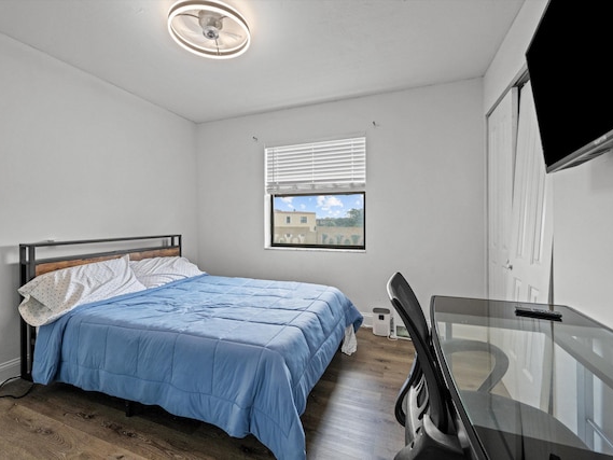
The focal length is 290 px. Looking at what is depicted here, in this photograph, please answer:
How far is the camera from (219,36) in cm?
209

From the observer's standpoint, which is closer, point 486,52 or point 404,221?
point 486,52

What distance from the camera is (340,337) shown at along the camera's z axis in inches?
93.5

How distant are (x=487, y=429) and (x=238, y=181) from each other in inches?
149

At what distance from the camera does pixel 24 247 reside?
219cm

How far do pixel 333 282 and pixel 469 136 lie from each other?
86.2 inches

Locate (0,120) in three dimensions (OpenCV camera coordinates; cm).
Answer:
(-239, -86, 215)

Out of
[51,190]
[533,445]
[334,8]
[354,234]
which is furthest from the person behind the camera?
[354,234]

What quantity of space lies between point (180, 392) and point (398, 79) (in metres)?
3.31

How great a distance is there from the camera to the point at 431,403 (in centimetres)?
86

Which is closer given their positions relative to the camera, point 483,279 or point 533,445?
point 533,445

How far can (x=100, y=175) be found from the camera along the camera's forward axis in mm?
2882

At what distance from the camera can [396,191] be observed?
10.9 ft

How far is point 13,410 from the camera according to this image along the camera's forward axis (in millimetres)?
1828

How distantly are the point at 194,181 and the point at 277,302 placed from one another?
2.66 meters

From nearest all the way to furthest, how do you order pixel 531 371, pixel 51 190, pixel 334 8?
pixel 531 371 → pixel 334 8 → pixel 51 190

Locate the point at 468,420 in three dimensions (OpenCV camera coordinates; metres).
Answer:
(0.38, 0.45, 0.68)

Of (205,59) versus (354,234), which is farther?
(354,234)

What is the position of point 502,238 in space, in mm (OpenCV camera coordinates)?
(1673, 74, 2505)

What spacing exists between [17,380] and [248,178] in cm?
299

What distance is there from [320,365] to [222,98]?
10.1 ft

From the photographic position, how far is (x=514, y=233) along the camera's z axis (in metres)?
2.23

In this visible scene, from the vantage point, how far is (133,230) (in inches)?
127
